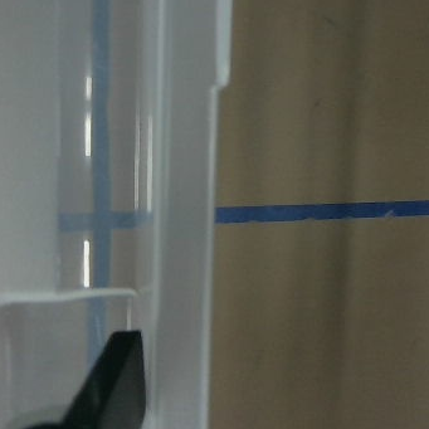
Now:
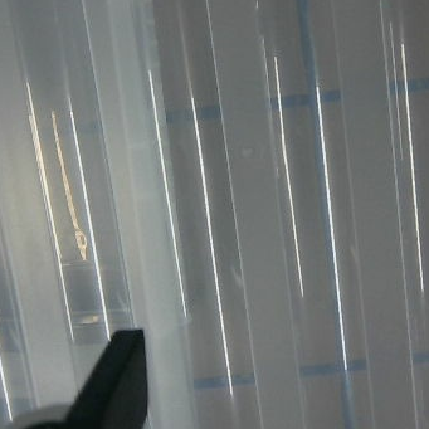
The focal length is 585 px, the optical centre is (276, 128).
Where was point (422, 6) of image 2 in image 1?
[268, 110]
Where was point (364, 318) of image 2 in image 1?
out of view
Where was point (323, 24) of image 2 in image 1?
[127, 116]
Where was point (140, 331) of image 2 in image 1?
on the gripper
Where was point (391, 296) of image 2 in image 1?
out of view
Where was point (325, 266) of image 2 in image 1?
out of view
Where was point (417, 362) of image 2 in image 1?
out of view
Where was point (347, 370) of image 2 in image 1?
out of view
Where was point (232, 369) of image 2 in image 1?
out of view
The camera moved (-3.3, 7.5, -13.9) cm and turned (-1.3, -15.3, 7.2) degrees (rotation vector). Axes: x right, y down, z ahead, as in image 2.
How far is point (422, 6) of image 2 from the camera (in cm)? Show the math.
Match in image 1: (268, 110)
Lens distortion: small
With the camera's turn undone = (268, 110) rotated by (1.3, 15.3, -7.2) degrees = (424, 87)
Shift in y = 87 - 6 = 81 px
Pixels from centre = 87 - 128 = -41 px
Depth = (focal length * move down - pixels from centre * move ahead) / shift = (585 * 7.5 - (-41) * (-13.9)) / 81 = (4387.5 - 569.9) / 81 = 3817.6 / 81 = 47.1 cm
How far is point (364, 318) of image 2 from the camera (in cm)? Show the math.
Match in image 1: out of view, so can't triangulate
Estimated depth ≈ 51.0 cm
